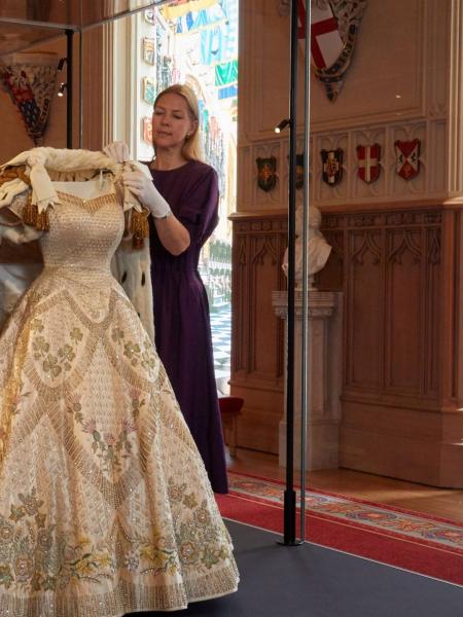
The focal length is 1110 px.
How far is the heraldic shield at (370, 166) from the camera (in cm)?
604.3
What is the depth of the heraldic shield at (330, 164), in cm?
623.2
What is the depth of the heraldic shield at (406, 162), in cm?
584.0
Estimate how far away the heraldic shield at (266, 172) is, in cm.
568.8
